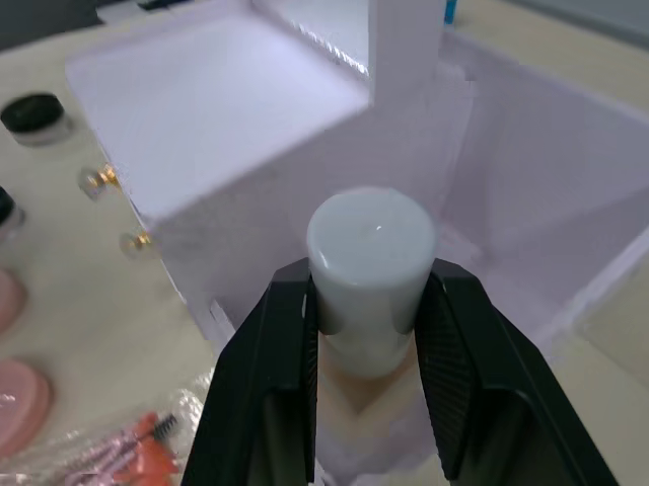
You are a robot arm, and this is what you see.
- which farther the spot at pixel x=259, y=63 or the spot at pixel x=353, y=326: The spot at pixel x=259, y=63
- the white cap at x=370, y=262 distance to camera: 7 cm
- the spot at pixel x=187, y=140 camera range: 18 cm
